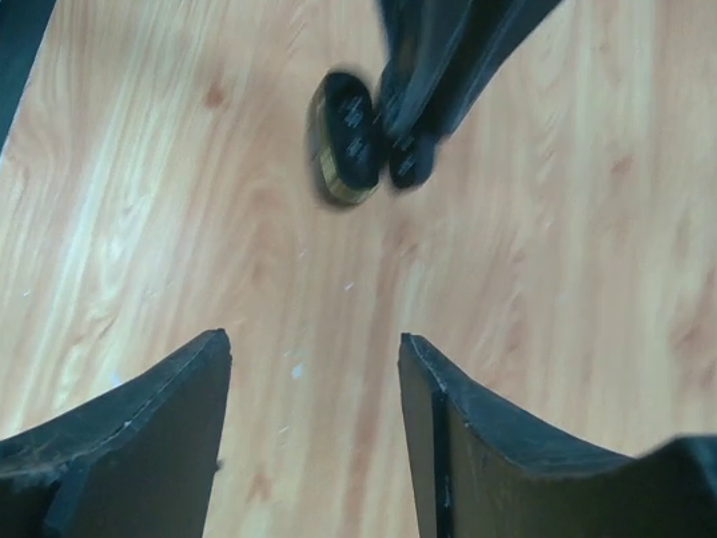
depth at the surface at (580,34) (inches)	20.8
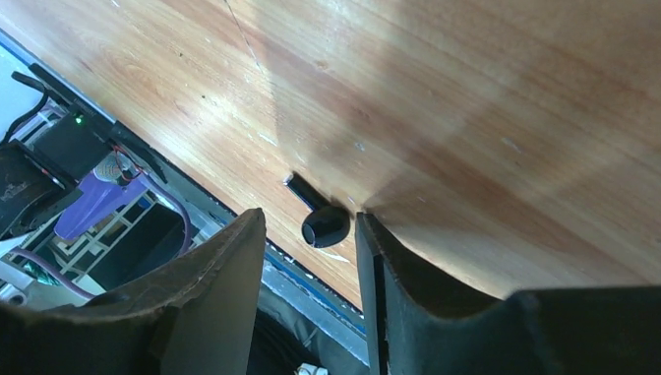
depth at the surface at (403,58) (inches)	2.8
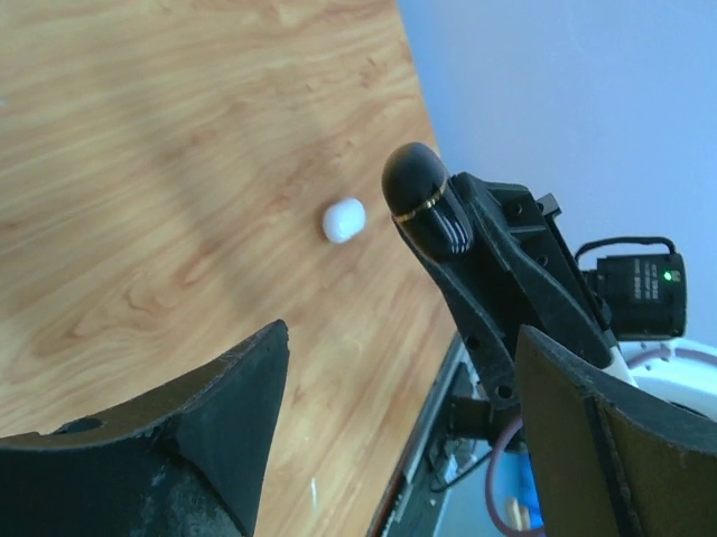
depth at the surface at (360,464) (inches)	21.4
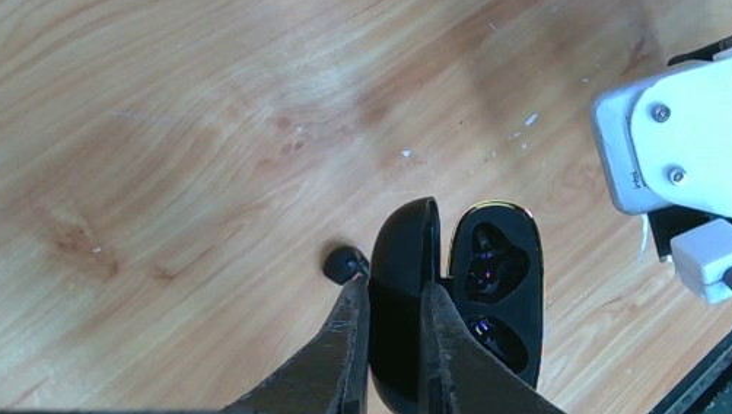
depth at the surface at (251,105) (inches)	10.2
